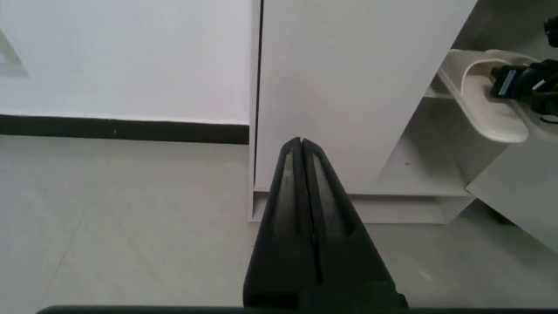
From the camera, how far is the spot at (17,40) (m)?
0.630 m
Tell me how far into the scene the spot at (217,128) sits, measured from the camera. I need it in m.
0.810 m
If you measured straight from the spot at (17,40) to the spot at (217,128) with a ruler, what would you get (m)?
0.489 m
